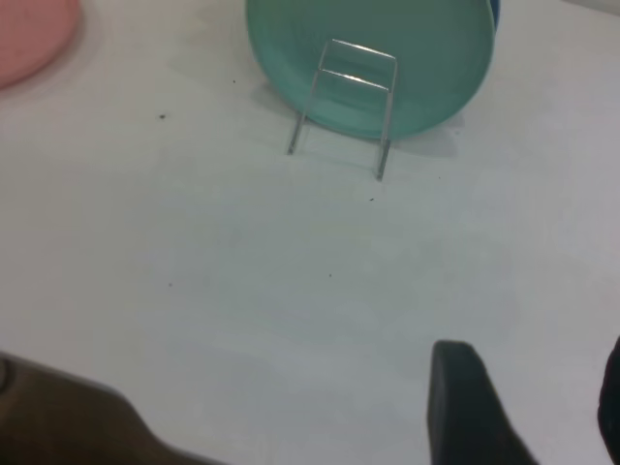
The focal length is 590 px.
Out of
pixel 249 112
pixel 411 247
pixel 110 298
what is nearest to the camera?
pixel 110 298

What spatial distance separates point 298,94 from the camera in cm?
53.7

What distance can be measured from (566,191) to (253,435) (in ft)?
1.150

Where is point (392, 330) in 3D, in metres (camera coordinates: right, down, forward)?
(0.067, 0.072, 0.452)

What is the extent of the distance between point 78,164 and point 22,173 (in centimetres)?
4.5

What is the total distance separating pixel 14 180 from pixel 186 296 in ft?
0.591

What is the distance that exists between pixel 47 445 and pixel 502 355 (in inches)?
12.87

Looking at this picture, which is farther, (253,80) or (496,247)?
(253,80)

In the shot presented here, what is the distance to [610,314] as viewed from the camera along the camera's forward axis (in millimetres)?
477

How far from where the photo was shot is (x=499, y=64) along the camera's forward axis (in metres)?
0.615

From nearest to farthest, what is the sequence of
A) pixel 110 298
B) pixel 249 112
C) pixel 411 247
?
1. pixel 110 298
2. pixel 411 247
3. pixel 249 112

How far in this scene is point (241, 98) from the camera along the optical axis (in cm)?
56.0

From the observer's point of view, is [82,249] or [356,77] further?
[356,77]

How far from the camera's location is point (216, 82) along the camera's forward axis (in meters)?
0.567

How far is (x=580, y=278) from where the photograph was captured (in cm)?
49.1

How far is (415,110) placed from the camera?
0.521 m

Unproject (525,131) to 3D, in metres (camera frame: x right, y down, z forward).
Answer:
(0.212, -0.102, 0.570)

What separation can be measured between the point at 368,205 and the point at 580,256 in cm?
18.3

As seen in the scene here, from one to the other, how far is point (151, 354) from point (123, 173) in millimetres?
165

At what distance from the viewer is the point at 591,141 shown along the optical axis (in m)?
0.571

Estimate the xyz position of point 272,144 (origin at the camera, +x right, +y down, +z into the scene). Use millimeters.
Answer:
(-29, -84, 535)

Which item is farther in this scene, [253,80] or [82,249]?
[253,80]

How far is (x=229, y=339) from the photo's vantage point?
43.7 cm
